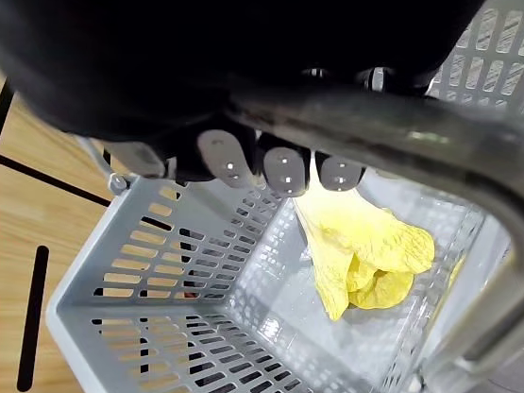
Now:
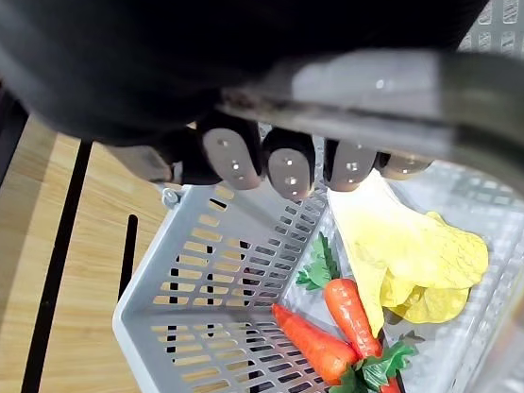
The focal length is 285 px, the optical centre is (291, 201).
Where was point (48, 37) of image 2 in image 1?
on the gripper
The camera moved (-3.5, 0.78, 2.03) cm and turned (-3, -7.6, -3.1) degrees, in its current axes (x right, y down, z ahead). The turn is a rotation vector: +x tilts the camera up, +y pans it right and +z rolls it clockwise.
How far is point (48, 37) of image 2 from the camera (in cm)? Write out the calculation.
Match in image 1: it moves with the camera, so can't triangulate
Depth ≈ 4.5 cm
